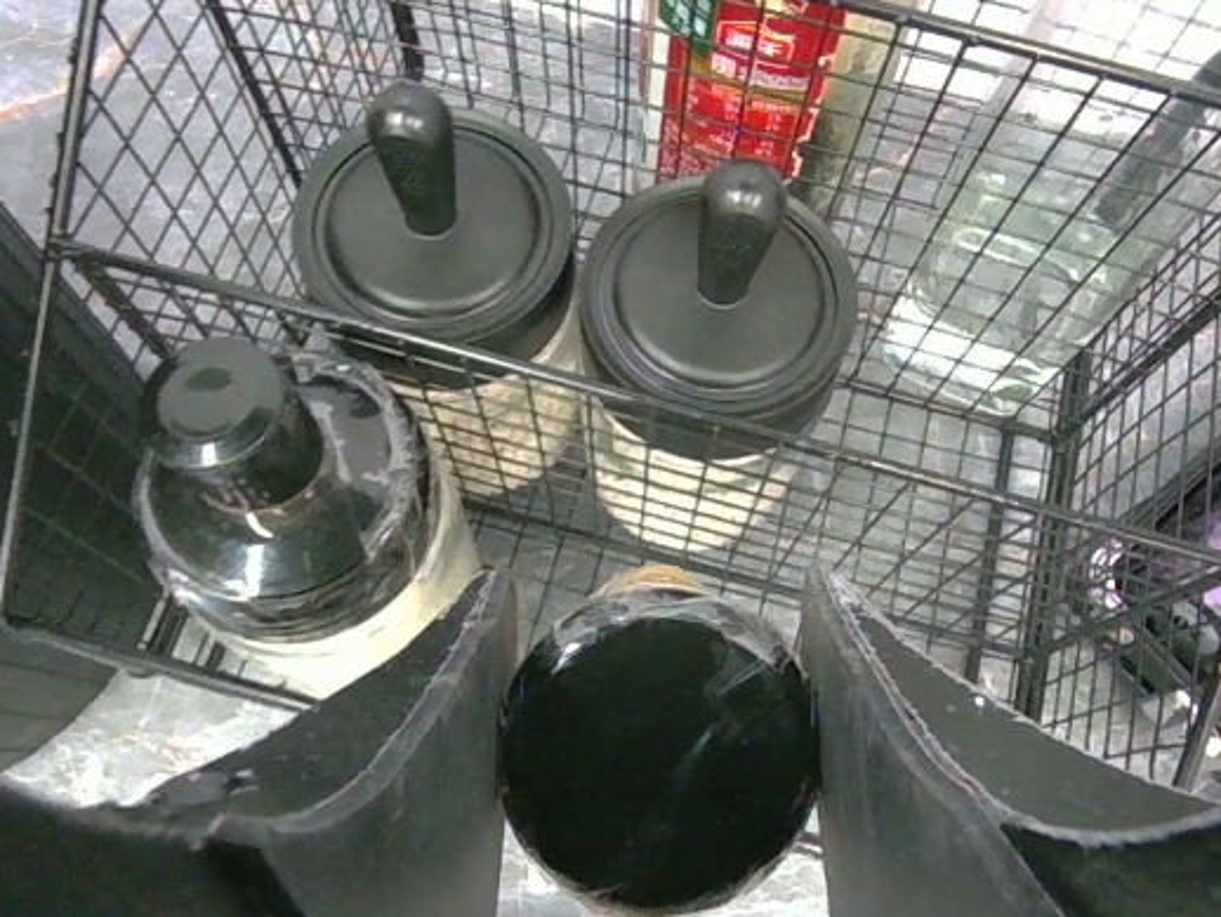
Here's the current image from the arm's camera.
Prompt: If this photo were flipped horizontally, which side of the round black lid at pixel (717, 272) would the jar at pixel (293, 500) appear on, left or right?
Response: right

Prompt: Taking the top-left corner as the origin, which would have the minimum y pixel coordinate, the round black lid at pixel (717, 272) or the jar at pixel (293, 500)?
Response: the round black lid

Prompt: If this photo were mirrored horizontally, would the round black lid at pixel (717, 272) appear to the right or left of the jar at pixel (293, 500)?
Response: left

